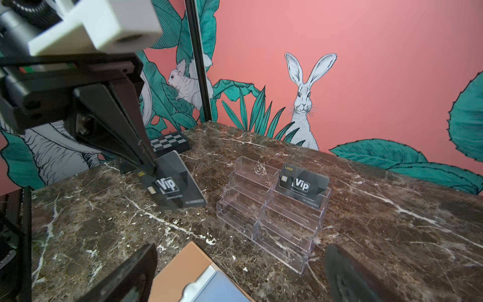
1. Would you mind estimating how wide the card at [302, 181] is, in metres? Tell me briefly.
About 0.053 metres, judging by the image.
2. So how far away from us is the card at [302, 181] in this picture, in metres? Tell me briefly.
I'd estimate 0.314 metres.
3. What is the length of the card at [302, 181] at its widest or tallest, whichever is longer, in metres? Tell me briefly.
It's about 0.082 metres long.
